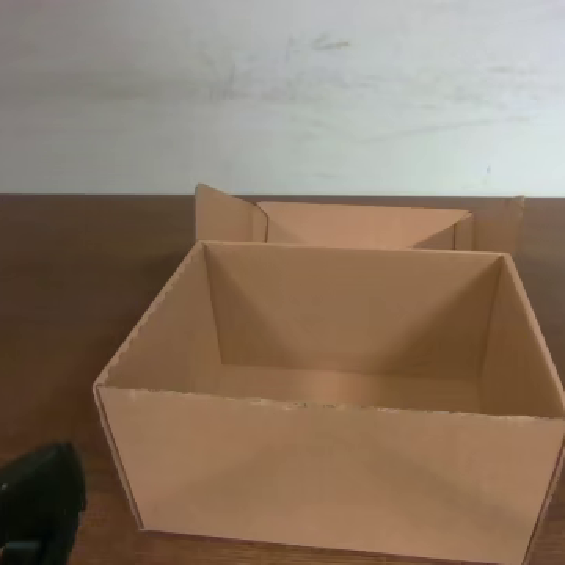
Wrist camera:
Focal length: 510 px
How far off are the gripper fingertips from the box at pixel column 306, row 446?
Roughly 125 millimeters.
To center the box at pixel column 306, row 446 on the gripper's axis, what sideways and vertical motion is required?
12 millimeters left, then 84 millimeters down.
